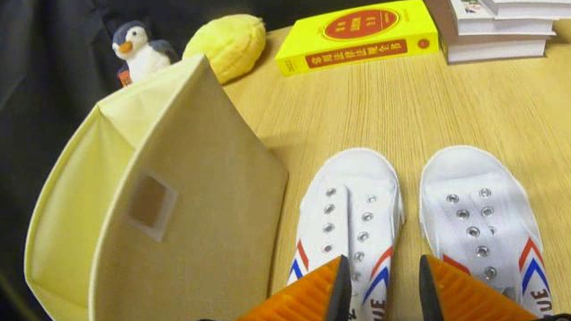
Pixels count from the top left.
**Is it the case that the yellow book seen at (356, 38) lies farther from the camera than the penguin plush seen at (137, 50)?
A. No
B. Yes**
A

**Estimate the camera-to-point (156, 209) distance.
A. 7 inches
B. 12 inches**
A

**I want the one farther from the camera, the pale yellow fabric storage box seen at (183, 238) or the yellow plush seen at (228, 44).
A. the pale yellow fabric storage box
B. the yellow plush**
B

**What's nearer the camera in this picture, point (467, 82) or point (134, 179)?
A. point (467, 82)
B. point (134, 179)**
B

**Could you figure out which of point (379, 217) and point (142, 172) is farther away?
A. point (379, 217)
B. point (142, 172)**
A

